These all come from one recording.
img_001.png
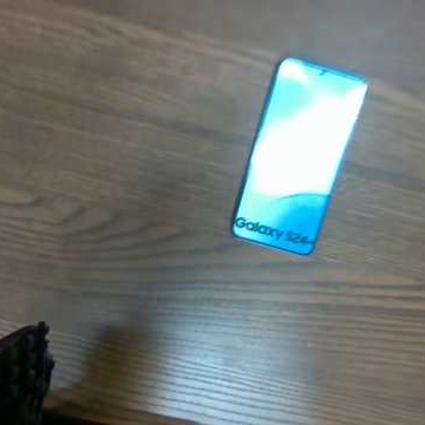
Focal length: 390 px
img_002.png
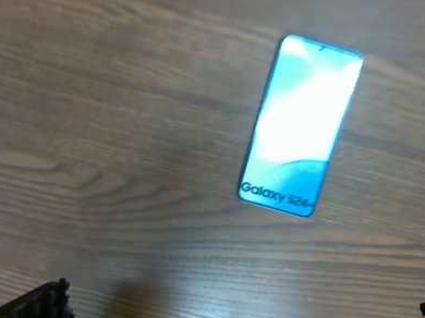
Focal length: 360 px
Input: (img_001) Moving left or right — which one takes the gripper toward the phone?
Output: right
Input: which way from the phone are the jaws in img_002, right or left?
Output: left
